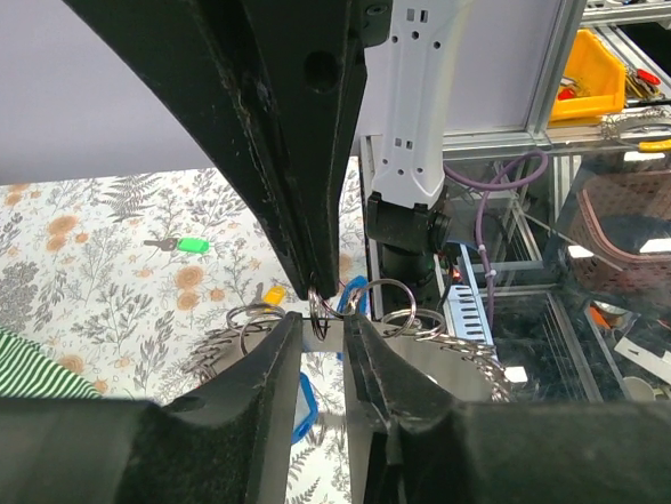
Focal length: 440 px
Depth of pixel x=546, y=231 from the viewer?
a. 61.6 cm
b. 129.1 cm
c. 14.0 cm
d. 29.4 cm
a.
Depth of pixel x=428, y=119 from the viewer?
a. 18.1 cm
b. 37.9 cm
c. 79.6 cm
b.
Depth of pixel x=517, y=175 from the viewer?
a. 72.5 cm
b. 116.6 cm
a.
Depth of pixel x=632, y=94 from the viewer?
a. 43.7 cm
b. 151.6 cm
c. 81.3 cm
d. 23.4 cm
c.
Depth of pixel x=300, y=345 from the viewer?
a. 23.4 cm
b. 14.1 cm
b.
